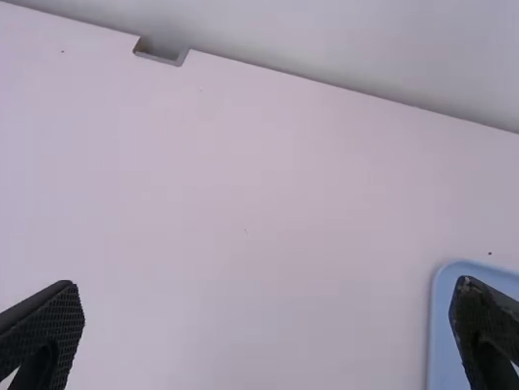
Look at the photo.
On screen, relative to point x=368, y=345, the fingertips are higher.
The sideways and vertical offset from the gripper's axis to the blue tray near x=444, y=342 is 164 millimetres to the right and 227 millimetres down.
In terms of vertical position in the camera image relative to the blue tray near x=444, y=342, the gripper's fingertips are further up.
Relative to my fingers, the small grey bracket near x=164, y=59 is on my left.
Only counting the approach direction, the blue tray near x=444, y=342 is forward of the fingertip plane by 168 millimetres.
